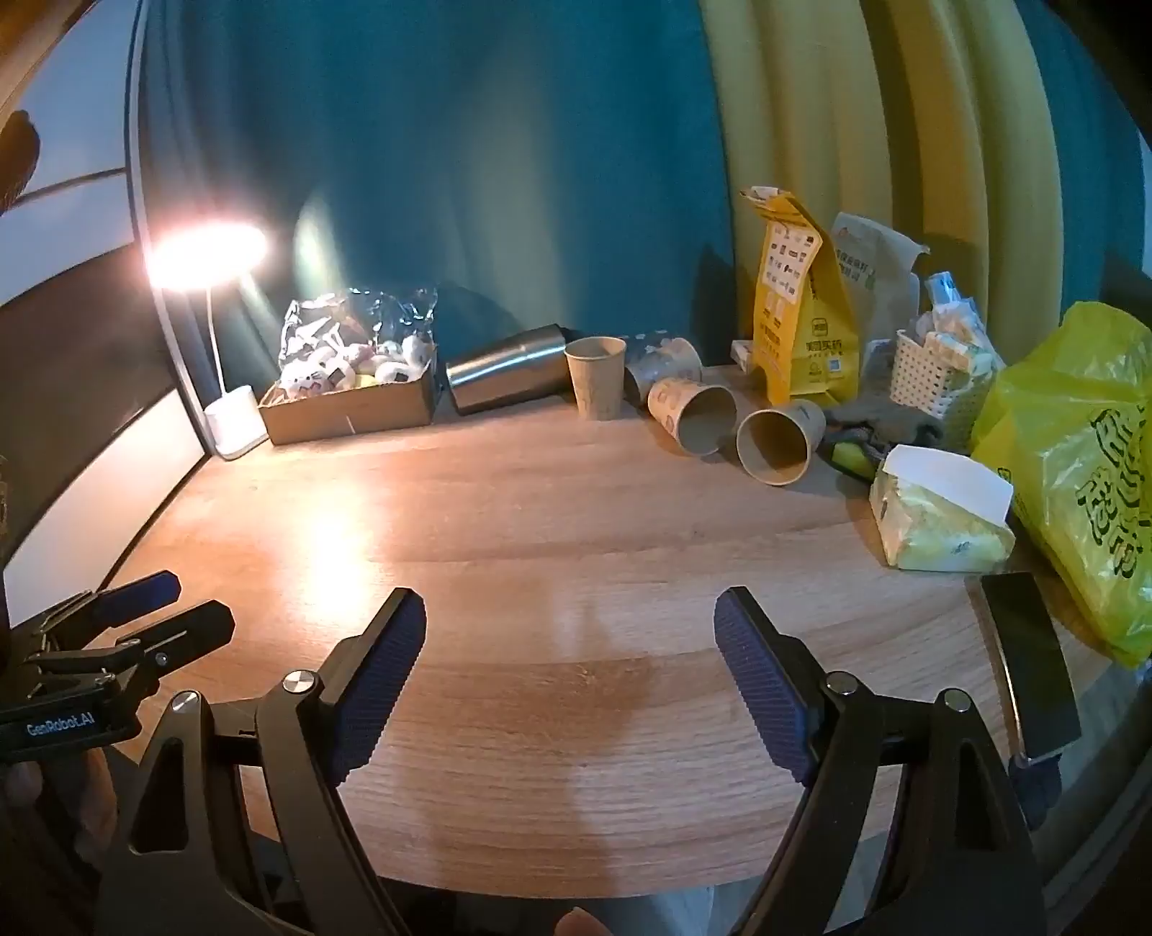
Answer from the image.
Knock the yellow pouch at pixel column 806, row 343 into the paper cup at pixel column 594, row 358: which way does the paper cup at pixel column 594, row 358 go on camera, left or right? Answer in JSON.
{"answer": "left"}
After a left-right flip of the picture, where would the yellow pouch at pixel column 806, row 343 sit relative to the paper cup at pixel column 594, row 358: right or left? Answer in JSON.
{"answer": "left"}
